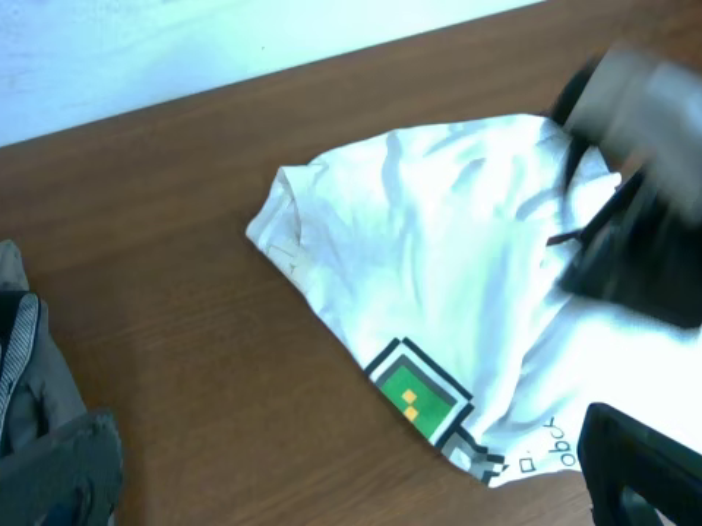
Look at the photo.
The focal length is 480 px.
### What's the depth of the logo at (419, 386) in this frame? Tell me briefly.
Looks like 14.9 inches.

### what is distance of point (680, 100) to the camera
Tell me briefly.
The depth is 8.0 inches.

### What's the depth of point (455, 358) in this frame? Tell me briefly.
Point (455, 358) sits about 15.3 inches away.

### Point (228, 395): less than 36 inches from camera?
Yes

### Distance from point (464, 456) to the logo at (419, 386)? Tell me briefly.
Looks like 2.4 inches.

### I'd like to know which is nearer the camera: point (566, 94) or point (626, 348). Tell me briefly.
Point (566, 94) is nearer.

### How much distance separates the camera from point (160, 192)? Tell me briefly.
Roughly 17.7 inches from the viewpoint.

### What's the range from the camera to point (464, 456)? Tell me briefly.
Close to 13.9 inches.

